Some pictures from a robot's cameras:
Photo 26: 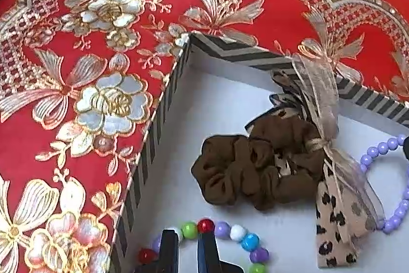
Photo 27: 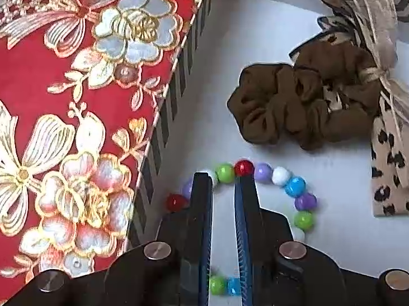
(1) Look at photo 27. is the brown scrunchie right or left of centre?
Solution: right
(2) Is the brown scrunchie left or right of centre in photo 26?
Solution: right
